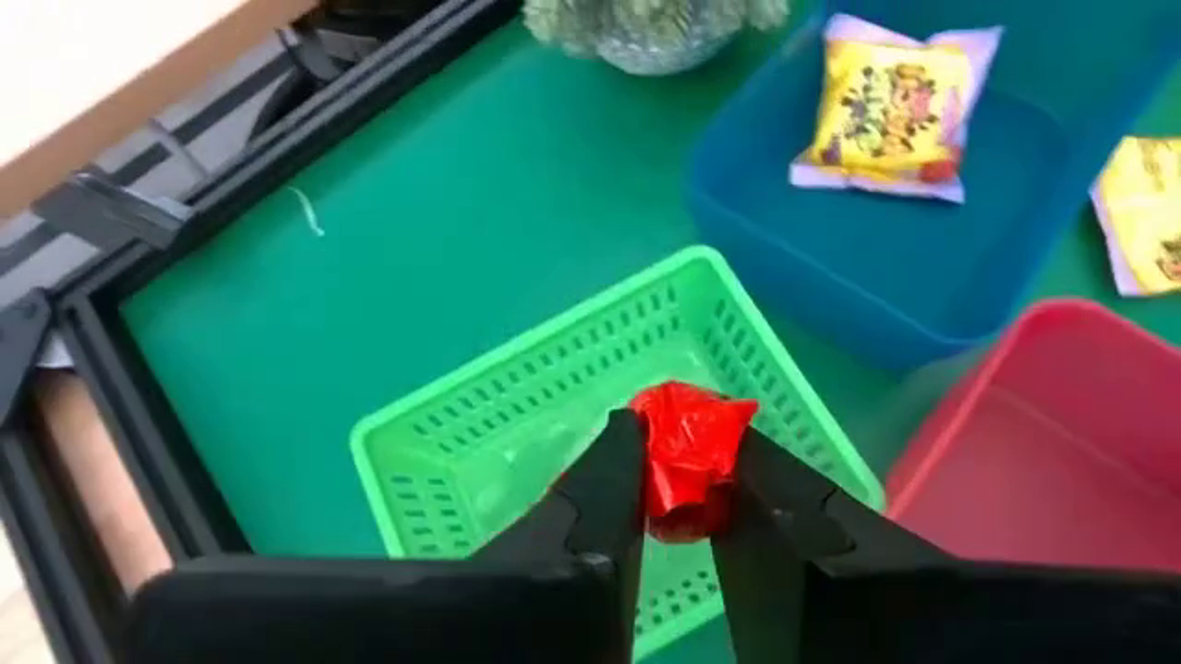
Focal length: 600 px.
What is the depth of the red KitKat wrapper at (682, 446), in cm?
8.8
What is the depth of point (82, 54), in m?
0.358
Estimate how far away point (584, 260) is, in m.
0.295
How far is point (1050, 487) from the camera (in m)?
0.233
